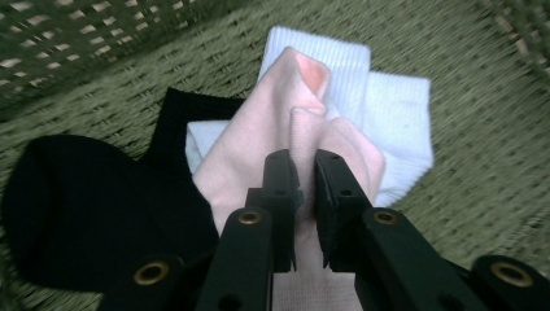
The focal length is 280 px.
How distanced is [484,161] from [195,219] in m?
0.205

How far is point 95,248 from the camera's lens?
152mm

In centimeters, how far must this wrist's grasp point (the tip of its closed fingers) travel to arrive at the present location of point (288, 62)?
6.4

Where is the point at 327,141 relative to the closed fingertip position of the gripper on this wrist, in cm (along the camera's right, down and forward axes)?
(1.4, -1.4, 1.5)

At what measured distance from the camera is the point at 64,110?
0.169 m

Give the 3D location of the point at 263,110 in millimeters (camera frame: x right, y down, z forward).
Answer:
(-6, -23, 145)

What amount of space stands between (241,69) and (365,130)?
0.299 feet

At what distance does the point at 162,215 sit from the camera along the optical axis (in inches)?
6.03

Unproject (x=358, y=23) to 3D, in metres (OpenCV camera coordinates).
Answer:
(0.063, -0.099, 0.211)

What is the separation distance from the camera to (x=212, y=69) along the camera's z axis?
0.611 ft

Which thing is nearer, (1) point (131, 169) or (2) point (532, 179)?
(1) point (131, 169)

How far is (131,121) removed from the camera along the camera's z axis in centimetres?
17.3

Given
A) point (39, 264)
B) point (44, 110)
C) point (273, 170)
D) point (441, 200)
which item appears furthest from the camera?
point (441, 200)

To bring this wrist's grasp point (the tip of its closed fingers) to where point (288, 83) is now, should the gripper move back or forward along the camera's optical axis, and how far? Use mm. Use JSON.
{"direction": "forward", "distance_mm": 22}

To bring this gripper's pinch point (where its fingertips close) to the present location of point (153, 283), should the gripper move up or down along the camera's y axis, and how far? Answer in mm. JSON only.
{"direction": "down", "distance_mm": 17}

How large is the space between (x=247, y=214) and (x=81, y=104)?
15.5 cm

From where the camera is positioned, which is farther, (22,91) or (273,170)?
(22,91)

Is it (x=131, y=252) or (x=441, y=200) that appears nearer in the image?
(x=131, y=252)

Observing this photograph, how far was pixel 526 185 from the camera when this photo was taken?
0.205m

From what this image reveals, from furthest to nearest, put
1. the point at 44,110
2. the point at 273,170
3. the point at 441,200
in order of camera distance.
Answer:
the point at 441,200
the point at 44,110
the point at 273,170

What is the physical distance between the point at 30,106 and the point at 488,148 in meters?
0.308

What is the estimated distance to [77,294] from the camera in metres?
0.153

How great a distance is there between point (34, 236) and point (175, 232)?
7.2cm

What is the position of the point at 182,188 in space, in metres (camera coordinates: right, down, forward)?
(-0.051, 0.018, 0.155)

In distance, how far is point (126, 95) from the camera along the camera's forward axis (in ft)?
0.575

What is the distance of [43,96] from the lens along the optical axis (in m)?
0.169

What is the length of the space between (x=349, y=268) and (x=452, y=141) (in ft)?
0.551
